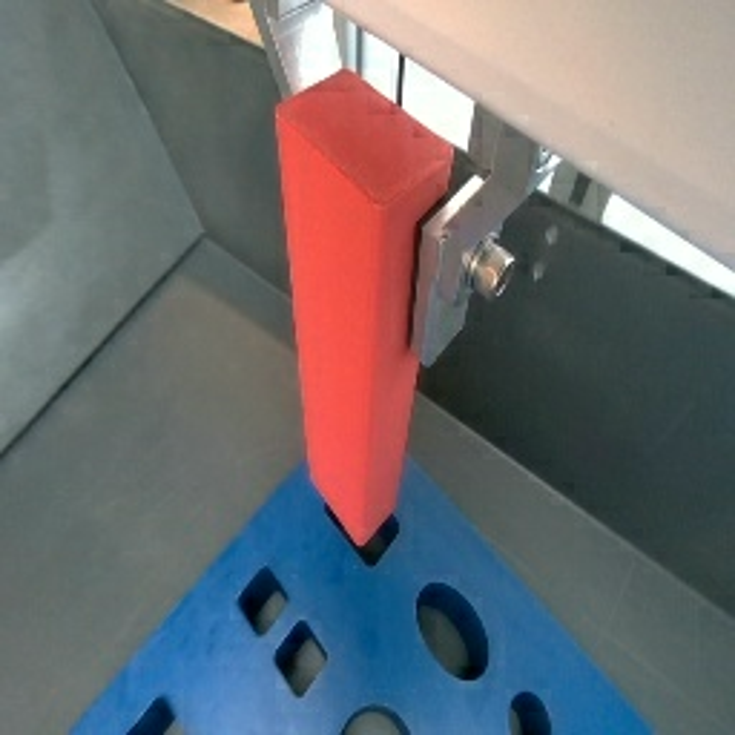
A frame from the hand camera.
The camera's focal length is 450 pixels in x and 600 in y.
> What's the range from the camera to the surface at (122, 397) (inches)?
14.6 inches
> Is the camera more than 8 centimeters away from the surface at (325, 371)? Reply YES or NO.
YES
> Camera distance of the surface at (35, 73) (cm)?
36.8 centimeters
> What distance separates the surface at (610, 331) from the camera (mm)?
275 millimeters
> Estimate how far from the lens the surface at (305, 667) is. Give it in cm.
28.5 centimeters
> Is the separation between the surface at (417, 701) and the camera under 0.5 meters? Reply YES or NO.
YES
